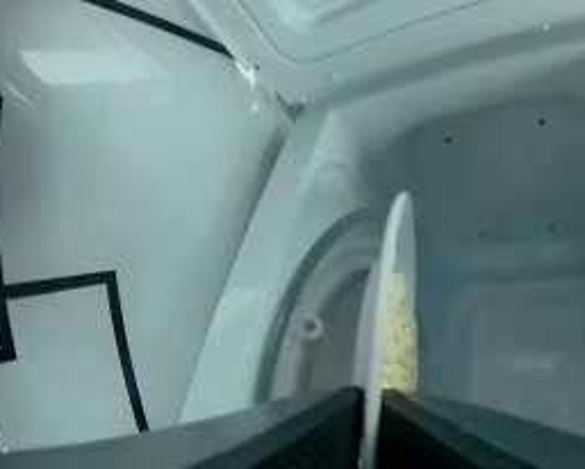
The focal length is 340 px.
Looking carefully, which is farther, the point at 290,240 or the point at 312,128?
the point at 312,128

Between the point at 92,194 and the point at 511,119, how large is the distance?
216mm

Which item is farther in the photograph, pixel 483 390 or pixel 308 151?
pixel 483 390

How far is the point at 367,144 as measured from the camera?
21.6 centimetres

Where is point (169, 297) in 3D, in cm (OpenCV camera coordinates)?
(-5.7, 2.9, 16.2)

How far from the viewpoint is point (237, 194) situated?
198 millimetres

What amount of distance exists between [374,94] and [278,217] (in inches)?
3.50

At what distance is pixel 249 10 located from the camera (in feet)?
0.555

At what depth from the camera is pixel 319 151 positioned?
0.193m

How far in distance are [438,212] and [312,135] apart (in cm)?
13.7

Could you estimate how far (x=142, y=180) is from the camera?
0.515 feet

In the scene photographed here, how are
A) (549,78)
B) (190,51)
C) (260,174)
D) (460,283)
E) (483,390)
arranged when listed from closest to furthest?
1. (549,78)
2. (190,51)
3. (260,174)
4. (483,390)
5. (460,283)

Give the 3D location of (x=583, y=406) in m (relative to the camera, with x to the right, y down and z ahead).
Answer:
(0.240, 0.156, 0.214)

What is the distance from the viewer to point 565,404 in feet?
0.740

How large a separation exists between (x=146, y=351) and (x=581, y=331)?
1.124 ft

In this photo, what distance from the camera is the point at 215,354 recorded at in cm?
14.7

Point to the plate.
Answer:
(390, 235)

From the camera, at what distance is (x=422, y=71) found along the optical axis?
6.42 inches
